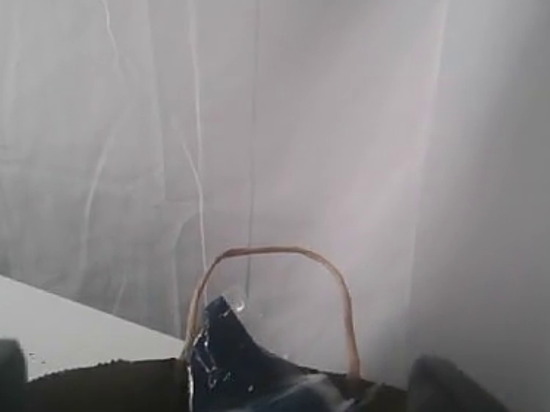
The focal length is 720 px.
How far would I have to move to get from the dark blue packet at [260, 395] to the surface at [247, 107] in a straight line? No need to be exact. Answer in a sentence.
The dark blue packet at [260, 395] and the surface at [247, 107] sit about 406 mm from each other.
depth check: the surface at [247, 107] beyond the dark blue packet at [260, 395]?
Yep.
Compared with the surface at [405, 27], is the surface at [44, 257] closer to the camera?
Nope.
Please compare the surface at [37, 346] and the surface at [519, 176] and say which is nearer to the camera. Answer in a sentence.
Looking at the surface at [37, 346] and the surface at [519, 176], what sits nearer the lens is the surface at [519, 176].
Which has more distance from the camera: the surface at [87, 254] or the surface at [543, 151]? Answer in a sentence.
Seen from the camera, of the surface at [543, 151] and the surface at [87, 254] the further one is the surface at [87, 254].
